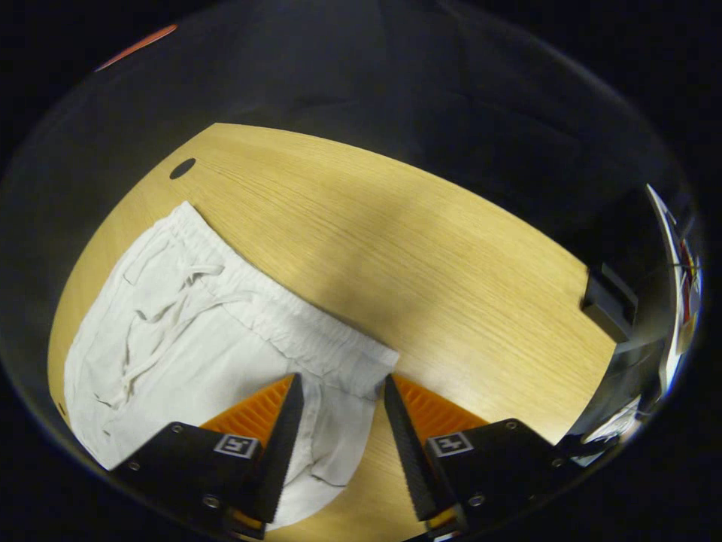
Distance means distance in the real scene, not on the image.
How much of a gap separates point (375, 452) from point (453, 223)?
0.203 m

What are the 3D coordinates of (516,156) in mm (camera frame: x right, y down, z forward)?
(380, -311, 430)

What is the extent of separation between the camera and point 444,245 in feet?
0.596

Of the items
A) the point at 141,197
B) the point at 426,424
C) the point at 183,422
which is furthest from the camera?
the point at 141,197

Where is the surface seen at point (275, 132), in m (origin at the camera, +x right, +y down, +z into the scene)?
(-0.122, -0.238, 0.292)

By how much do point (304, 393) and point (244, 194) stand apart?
0.224 metres

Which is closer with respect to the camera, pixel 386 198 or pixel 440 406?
pixel 440 406

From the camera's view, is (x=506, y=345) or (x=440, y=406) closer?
(x=440, y=406)

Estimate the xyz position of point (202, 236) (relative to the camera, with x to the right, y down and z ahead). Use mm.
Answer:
(-148, -38, 190)

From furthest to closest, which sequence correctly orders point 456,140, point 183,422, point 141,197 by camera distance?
point 456,140 > point 141,197 > point 183,422

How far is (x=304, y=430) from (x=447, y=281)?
152mm

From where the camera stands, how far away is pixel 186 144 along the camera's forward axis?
0.337 meters

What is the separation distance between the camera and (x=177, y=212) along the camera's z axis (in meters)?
0.205

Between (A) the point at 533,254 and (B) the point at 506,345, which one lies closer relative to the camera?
(B) the point at 506,345

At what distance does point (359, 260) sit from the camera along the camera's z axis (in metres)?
0.180

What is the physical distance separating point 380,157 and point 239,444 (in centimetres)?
28.4

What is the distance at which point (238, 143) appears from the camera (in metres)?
0.290

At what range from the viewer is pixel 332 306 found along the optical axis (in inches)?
6.50

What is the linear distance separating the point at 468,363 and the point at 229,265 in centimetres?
20.0

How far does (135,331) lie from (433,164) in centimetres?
82.7

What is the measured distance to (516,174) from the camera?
483mm

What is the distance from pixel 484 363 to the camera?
0.139m

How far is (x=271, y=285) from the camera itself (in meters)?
0.169
